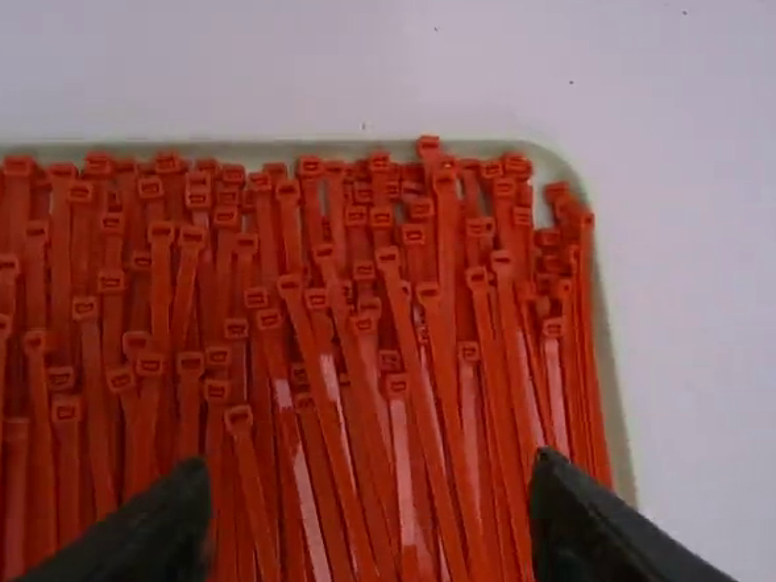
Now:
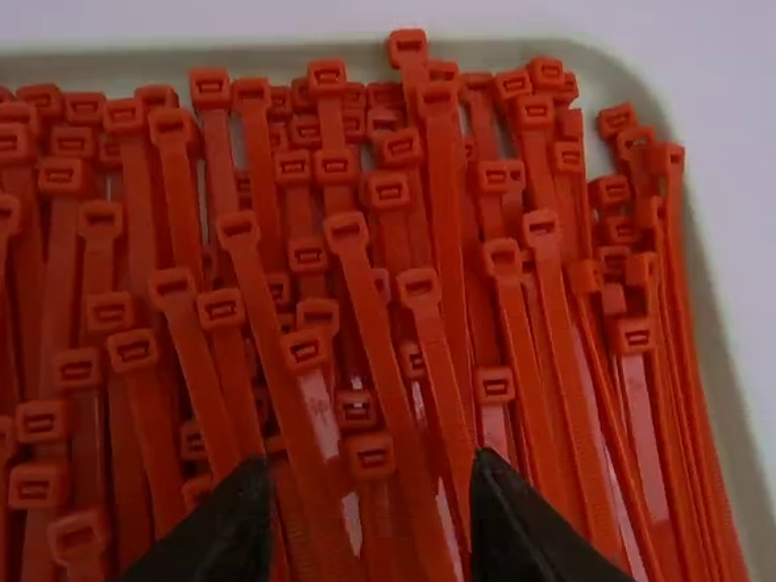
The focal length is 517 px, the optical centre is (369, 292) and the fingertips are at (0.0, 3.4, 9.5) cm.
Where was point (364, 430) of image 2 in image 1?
[393, 371]
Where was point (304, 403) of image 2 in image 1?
[362, 355]
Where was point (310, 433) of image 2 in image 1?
[364, 372]
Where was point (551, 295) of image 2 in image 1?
[505, 301]
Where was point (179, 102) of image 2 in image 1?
[288, 172]
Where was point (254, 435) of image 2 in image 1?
[332, 372]
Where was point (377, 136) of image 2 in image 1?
[407, 199]
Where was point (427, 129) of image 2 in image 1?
[438, 199]
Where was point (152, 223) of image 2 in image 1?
[274, 247]
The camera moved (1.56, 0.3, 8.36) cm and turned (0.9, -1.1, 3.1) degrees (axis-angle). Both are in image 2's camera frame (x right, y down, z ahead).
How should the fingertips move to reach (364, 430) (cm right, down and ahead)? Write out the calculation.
In image 1: (393, 371)
Lens distortion: small
Corrected for the turn = (393, 371) rotated by (-0.9, 1.1, -3.1) degrees = (408, 378)
Shift in y = 378 - 430 = -52 px
Pixels from centre = 378 - 292 = 86 px
Depth = (focal length × move down - pixels from centre × move ahead) / shift = (517 × 0.3 - 86 × 8.36) / (-52) = (155.1 - 718.96) / (-52) = -563.86 / (-52) = 10.8 cm
Right of the camera = (x - centre x) × depth / focal length = (364 - 369) × 10.8 / 517 = -0.1 cm
Down from the camera = (y - centre y) × depth / focal length = (430 - 292) × 10.8 / 517 = 2.9 cm
From the fingertips = (right, down, depth) - fingertips = (-0.1, 2.9, 10.8) - (0.0, 3.4, 9.5) = (-0.1, -0.5, 1.3) cm
Between the fingers? maybe
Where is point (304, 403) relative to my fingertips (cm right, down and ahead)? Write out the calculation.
In image 1: (362, 355)
Lens distortion: small
Corrected for the turn = (362, 355) rotated by (-0.9, 1.1, -3.1) degrees = (376, 363)
Shift in x = 376 - 304 = 72 px
Pixels from centre = 376 - 369 = 7 px
Depth = (focal length × move right - pixels from centre × move ahead) / shift = (517 × 1.56 - 7 × 8.36) / 72 = (806.52 - 58.52) / 72 = 748 / 72 = 10.4 cm
Right of the camera = (x - centre x) × depth / focal length = (304 - 369) × 10.4 / 517 = -1.3 cm
Down from the camera = (y - centre y) × depth / focal length = (403 - 292) × 10.4 / 517 = 2.2 cm
From the fingertips = (right, down, depth) - fingertips = (-1.3, 2.2, 10.4) - (0.0, 3.4, 9.5) = (-1.3, -1.2, 0.9) cm
Between the fingers? maybe
